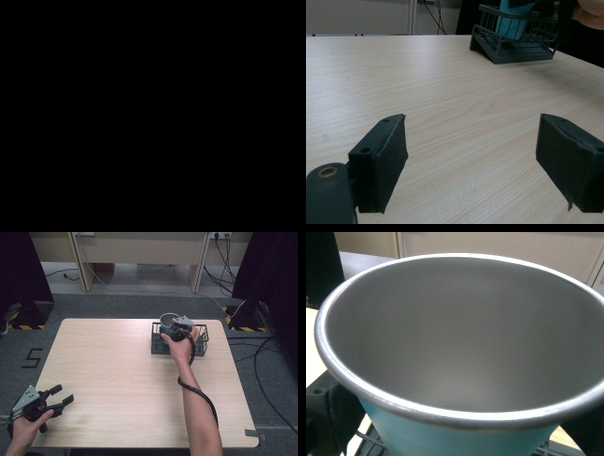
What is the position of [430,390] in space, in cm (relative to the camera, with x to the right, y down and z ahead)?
(-1.4, 2.8, 12.8)

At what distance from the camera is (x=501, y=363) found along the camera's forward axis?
11.1 cm

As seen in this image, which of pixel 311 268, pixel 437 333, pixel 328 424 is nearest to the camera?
pixel 328 424

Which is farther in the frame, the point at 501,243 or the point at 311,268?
the point at 501,243

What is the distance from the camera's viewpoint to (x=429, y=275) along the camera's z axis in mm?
98

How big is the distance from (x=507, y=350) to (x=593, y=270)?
4.567 ft

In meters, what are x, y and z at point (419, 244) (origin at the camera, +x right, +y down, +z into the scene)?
(-0.225, -0.634, 1.372)

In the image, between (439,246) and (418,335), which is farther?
(439,246)

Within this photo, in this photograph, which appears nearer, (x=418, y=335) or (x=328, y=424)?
(x=328, y=424)

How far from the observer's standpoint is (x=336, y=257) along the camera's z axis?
104.7cm

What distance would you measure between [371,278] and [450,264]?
1.44 inches

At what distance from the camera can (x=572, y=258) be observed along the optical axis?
1.228 metres

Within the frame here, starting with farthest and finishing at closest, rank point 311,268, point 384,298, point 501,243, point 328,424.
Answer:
point 501,243
point 311,268
point 384,298
point 328,424

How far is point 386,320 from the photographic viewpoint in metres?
0.090

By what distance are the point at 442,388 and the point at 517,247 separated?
4.299 feet

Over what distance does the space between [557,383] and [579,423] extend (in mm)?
15

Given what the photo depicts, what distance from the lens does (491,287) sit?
100 millimetres

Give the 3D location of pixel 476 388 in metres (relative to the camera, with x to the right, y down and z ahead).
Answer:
(0.012, 0.026, 0.128)

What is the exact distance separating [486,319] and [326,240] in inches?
46.58

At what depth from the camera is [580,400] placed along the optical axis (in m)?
0.042

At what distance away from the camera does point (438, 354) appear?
0.119m

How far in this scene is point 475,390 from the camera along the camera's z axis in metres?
0.129

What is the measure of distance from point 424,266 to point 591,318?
0.219ft
